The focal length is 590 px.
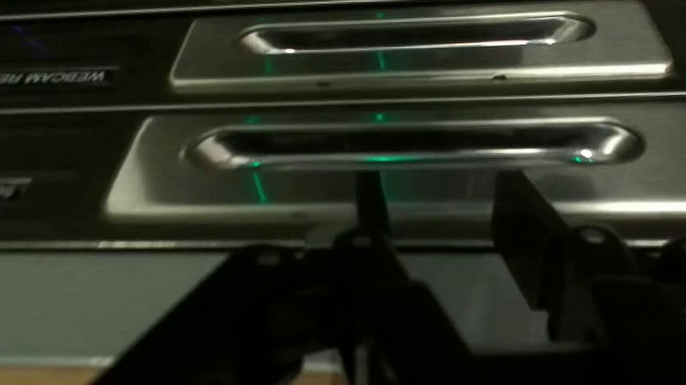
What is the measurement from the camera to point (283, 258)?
117 mm

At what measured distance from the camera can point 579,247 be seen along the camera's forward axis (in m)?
0.114

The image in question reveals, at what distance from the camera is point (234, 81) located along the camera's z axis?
0.723 ft

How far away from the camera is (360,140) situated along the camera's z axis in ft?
0.645

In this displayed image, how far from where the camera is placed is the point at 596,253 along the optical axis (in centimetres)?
11.2

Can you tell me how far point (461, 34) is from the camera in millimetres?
236

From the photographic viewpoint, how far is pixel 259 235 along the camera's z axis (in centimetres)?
16.8

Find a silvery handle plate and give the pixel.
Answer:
[161, 184]
